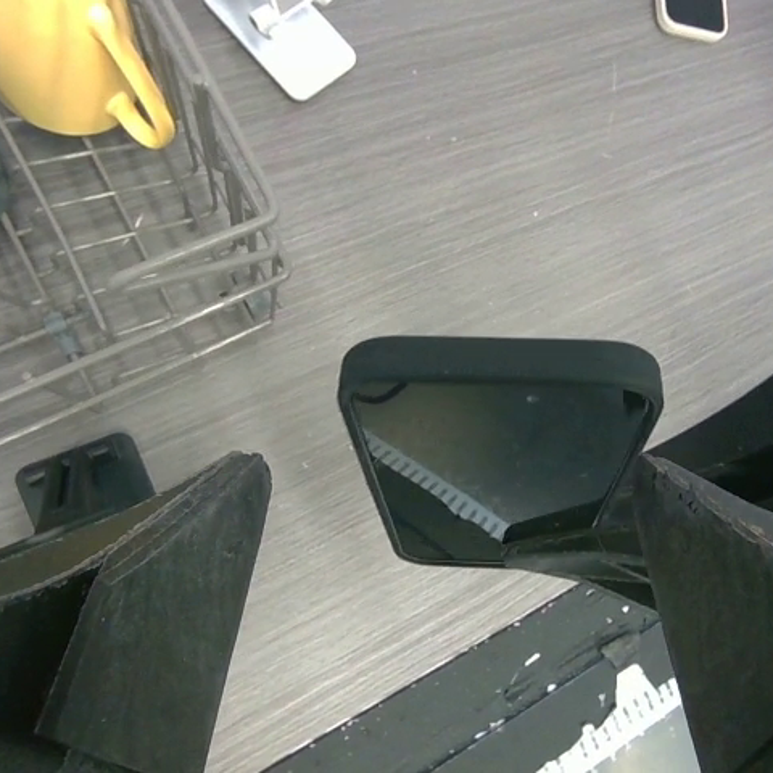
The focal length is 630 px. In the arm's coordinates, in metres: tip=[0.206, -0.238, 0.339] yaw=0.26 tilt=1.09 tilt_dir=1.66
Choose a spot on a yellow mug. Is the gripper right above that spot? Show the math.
Yellow mug: pixel (63, 63)
Spot straight below the gripper: (421, 473)
Error right in the picture: about -0.153 m
Error up in the picture: about 0.223 m
Picture right, in the arm's axes = (cos(yaw), sin(yaw)) = (cos(0.26), sin(0.26)) = (0.966, 0.257)
Picture up, in the arm's axes = (-sin(yaw), cos(yaw)) = (-0.257, 0.966)
Move = error right * picture right + error up * picture up = -0.153 * (0.966, 0.257) + 0.223 * (-0.257, 0.966) = (-0.205, 0.176) m
Goal = tip + move = (0.206, -0.238) + (-0.205, 0.176) = (0.001, -0.062) m
Distance to move = sqrt((-0.205)^2 + 0.176^2) = 0.270 m
Lined up (within 0.02 m)? 0.270 >= 0.02, so no
